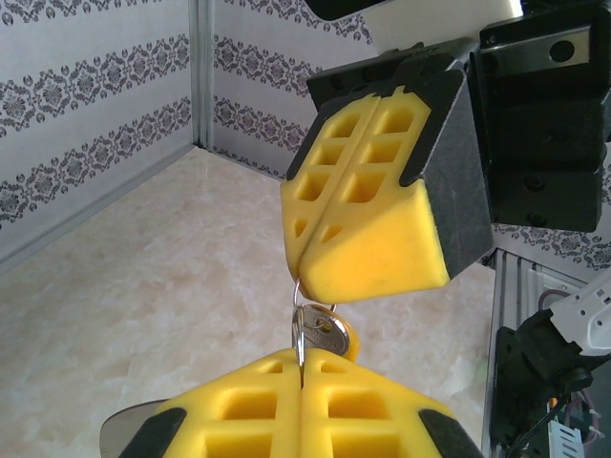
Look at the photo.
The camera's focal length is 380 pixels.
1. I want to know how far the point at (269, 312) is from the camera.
Roughly 579 mm
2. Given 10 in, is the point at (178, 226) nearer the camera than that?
No
